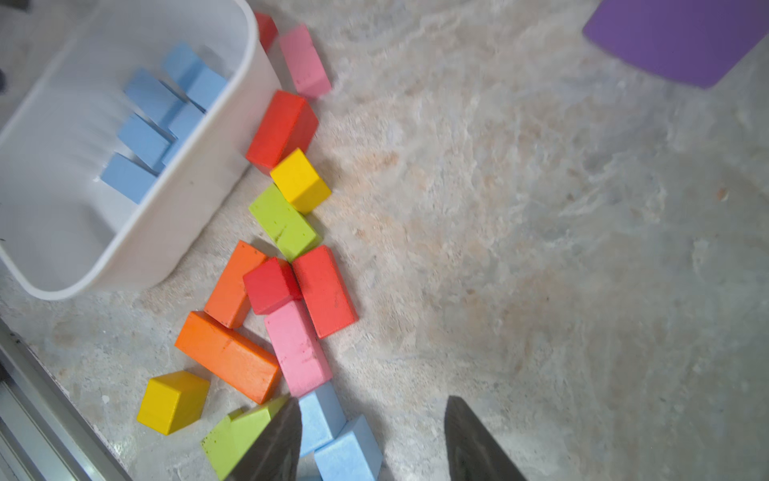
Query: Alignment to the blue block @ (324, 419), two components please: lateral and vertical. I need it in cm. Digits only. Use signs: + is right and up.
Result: -3.2, -7.7
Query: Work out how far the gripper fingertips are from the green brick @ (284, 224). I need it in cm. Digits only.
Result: 16.0
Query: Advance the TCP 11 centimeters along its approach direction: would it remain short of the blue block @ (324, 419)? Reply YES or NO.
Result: NO
